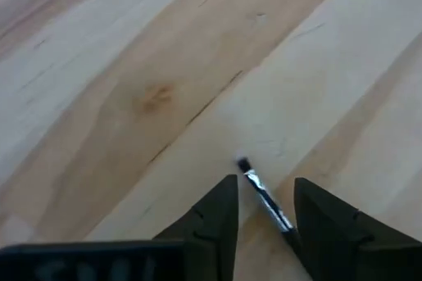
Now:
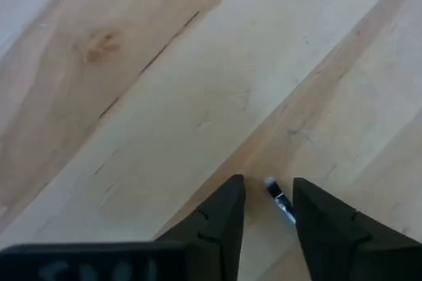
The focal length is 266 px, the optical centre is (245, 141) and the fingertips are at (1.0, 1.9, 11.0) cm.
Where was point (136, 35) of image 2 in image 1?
[187, 89]
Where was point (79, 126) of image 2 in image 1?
[130, 170]
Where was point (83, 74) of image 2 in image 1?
[139, 122]
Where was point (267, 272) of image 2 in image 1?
out of view
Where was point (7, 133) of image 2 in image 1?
[64, 177]
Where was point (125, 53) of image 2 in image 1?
[176, 105]
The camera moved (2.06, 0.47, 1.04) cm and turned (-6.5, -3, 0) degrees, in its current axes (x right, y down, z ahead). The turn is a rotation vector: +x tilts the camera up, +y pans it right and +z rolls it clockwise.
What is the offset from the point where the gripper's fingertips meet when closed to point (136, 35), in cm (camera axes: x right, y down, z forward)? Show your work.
Same point in image 1: (187, 89)
Lens distortion: small
With the camera's turn undone = (187, 89) rotated by (6.5, 3, 0) degrees = (200, 58)
Parallax in x = 200 − 136 = 64 px
Pixels from centre = 200 − 245 = -45 px
Depth = (focal length × move right − pixels from centre × move ahead) / parallax = (266 × 2.06 − (-45) × 1.04) / 64 = (547.96 − (-46.8)) / 64 = 594.76 / 64 = 9.3 cm
Right of the camera = (x − centre x) × depth / focal length = (136 − 245) × 9.3 / 266 = -3.8 cm
Down from the camera = (y − centre y) × depth / focal length = (35 − 141) × 9.3 / 266 = -3.7 cm
From the fingertips = (right, down, depth) − fingertips = (-3.8, -3.7, 9.3) − (1.0, 1.9, 11.0) = (-4.8, -5.6, -1.7) cm
Would the fingertips close on that exact spot? no
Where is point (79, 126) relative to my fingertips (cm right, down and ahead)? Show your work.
Same point in image 1: (130, 170)
Lens distortion: small
With the camera's turn undone = (130, 170) rotated by (6.5, 3, 0) degrees = (147, 139)
Parallax in x = 147 − 79 = 68 px
Pixels from centre = 147 − 245 = -98 px
Depth = (focal length × move right − pixels from centre × move ahead) / parallax = (266 × 2.06 − (-98) × 1.04) / 68 = (547.96 − (-101.92)) / 68 = 649.88 / 68 = 9.6 cm
Right of the camera = (x − centre x) × depth / focal length = (79 − 245) × 9.6 / 266 = -6.0 cm
Down from the camera = (y − centre y) × depth / focal length = (126 − 141) × 9.6 / 266 = -0.5 cm
From the fingertips = (right, down, depth) − fingertips = (-6.0, -0.5, 9.6) − (1.0, 1.9, 11.0) = (-7.0, -2.4, -1.4) cm
Would the fingertips close on that exact spot? no
